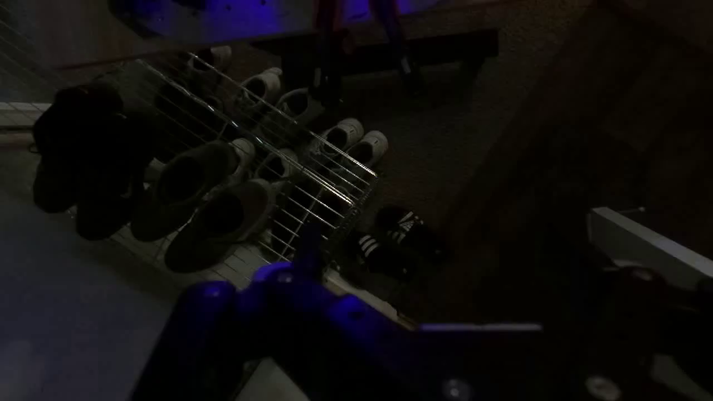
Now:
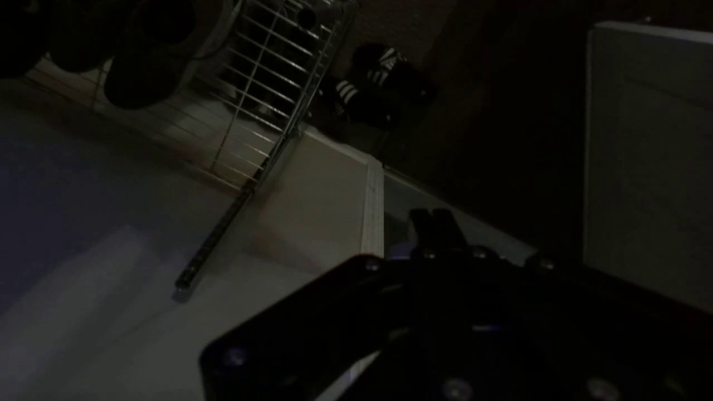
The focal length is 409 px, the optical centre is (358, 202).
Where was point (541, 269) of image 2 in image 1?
on the gripper
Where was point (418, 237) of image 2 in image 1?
on the gripper
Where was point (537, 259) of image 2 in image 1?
on the gripper
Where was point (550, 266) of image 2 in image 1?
on the gripper
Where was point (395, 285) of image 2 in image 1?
on the gripper
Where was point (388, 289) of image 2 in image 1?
on the gripper
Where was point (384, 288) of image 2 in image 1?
on the gripper
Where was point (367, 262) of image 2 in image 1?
on the gripper
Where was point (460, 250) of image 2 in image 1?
on the gripper
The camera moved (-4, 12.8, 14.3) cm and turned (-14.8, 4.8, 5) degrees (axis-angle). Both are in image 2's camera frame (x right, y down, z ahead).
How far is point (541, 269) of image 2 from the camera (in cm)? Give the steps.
Same point in image 1: it moves with the camera, so can't triangulate
Estimated depth ≈ 11.9 cm
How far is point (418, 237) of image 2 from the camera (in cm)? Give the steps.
Same point in image 1: it moves with the camera, so can't triangulate
Estimated depth ≈ 14.6 cm
